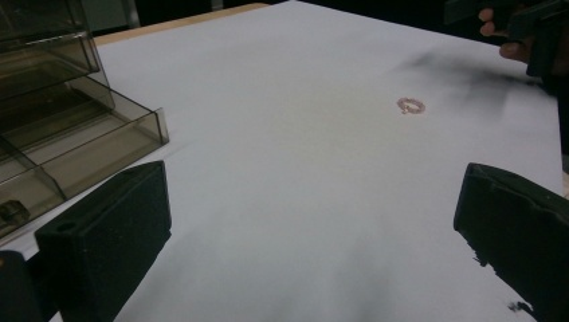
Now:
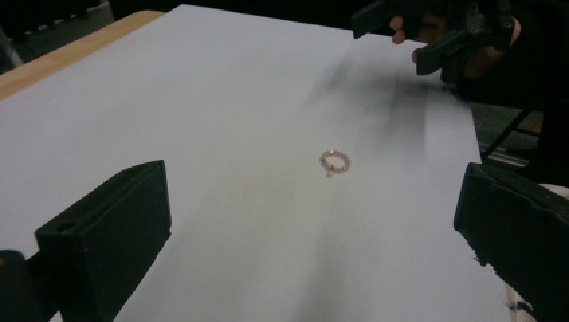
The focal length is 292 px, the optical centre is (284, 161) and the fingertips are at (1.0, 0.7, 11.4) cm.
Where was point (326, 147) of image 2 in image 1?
[404, 95]
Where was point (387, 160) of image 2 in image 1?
[461, 115]
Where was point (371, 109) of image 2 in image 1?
[452, 83]
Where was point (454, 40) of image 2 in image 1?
[548, 8]
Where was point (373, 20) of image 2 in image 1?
[465, 8]
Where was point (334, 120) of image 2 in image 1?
[415, 83]
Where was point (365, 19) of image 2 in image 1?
[458, 6]
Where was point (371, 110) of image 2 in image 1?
[452, 84]
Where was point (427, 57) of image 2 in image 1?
[520, 20]
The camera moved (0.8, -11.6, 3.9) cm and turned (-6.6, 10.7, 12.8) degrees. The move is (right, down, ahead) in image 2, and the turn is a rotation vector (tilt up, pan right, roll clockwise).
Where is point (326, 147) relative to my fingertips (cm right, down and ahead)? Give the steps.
Same point in image 1: (404, 95)
Lens distortion: small
Without the rotation = (404, 95) rotated by (6.6, -10.7, -12.8) degrees = (327, 44)
Shift in y = 44 - 147 = -103 px
Pixels from centre = 44 - 161 = -117 px
Depth = (focal length * move down - pixels from centre * move ahead) / shift = (292 * (-11.6) - (-117) * 3.9) / (-103) = (-3387.2 - (-456.3)) / (-103) = -2930.9 / (-103) = 28.5 cm
Right of the camera = (x - centre x) * depth / focal length = (326 - 284) * 28.5 / 292 = 4.1 cm
Down from the camera = (y - centre y) * depth / focal length = (147 - 161) * 28.5 / 292 = -1.4 cm
From the fingertips = (right, down, depth) - fingertips = (4.1, -1.4, 28.5) - (1.0, 0.7, 11.4) = (3.1, -2.1, 17.1) cm
Between the fingers? no
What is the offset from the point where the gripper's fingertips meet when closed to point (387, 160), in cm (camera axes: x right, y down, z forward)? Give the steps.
Same point in image 1: (461, 115)
Lens distortion: small
Without the rotation = (461, 115) rotated by (6.6, -10.7, -12.8) degrees = (381, 55)
Shift in y = 55 - 160 = -105 px
Pixels from centre = 55 - 161 = -106 px
Depth = (focal length * move down - pixels from centre * move ahead) / shift = (292 * (-11.6) - (-106) * 3.9) / (-105) = (-3387.2 - (-413.4)) / (-105) = -2973.8 / (-105) = 28.3 cm
Right of the camera = (x - centre x) * depth / focal length = (387 - 284) * 28.3 / 292 = 10.0 cm
Down from the camera = (y - centre y) * depth / focal length = (160 - 161) * 28.3 / 292 = -0.1 cm
From the fingertips = (right, down, depth) - fingertips = (10.0, -0.1, 28.3) - (1.0, 0.7, 11.4) = (9.0, -0.8, 16.9) cm
Between the fingers? no
